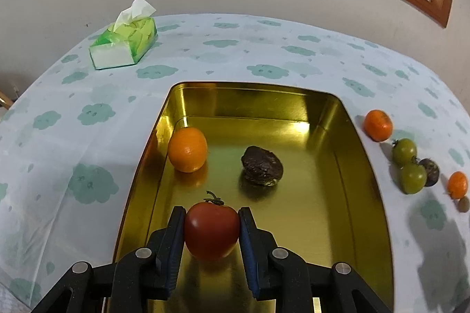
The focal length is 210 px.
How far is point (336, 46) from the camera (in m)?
0.393
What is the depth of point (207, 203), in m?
0.115
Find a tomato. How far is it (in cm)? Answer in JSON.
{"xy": [211, 230], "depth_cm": 10.5}
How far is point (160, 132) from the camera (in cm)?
17.4
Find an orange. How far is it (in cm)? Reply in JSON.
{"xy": [187, 149], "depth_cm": 17.5}
